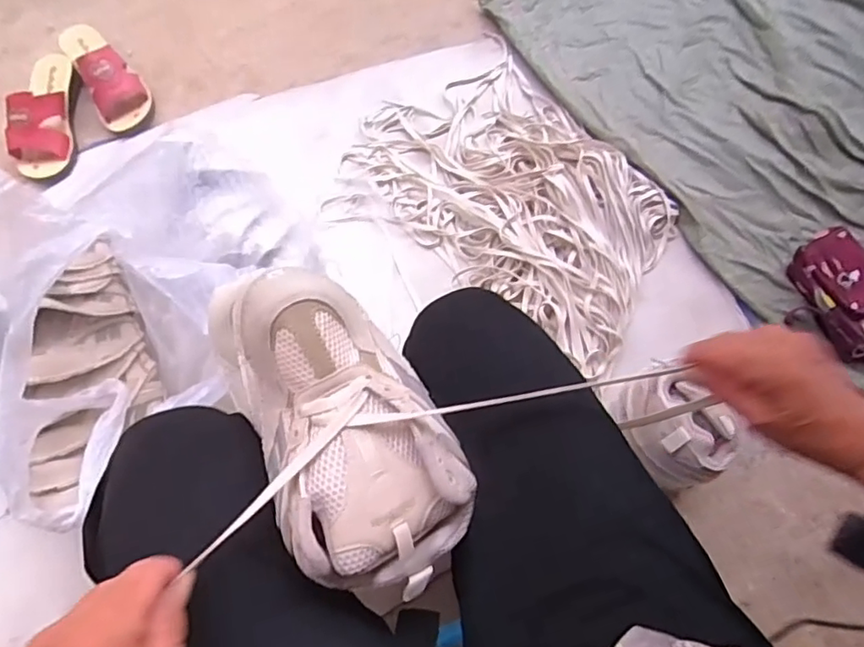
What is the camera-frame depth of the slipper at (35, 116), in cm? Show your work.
Edges: (38, 59), (41, 180)
Actual size parallel to the image plane ≈ 19.1 cm
Apparent size = √((41 − 38)² + (180 − 59)²) = 121 px
Focal length ≈ 580 px
Distance from the camera = focal length × actual size / apparent size = 580 × 19.1 / 121 = 91.6 cm
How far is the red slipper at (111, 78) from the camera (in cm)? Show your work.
Edges: (78, 24), (136, 127)
Actual size parallel to the image plane ≈ 19.2 cm
Apparent size = √((136 − 78)² + (127 − 24)²) = 118 px
Distance from the camera = focal length × actual size / apparent size = 580 × 19.2 / 118 = 94.4 cm
